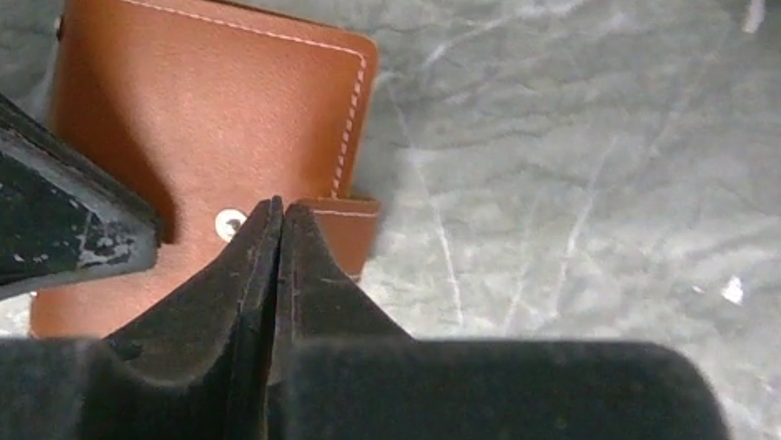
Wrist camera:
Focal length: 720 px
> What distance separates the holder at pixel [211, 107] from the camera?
0.169m
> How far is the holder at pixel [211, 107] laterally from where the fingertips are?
0.018m left
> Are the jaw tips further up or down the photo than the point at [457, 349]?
up
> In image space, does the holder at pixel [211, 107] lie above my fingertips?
yes
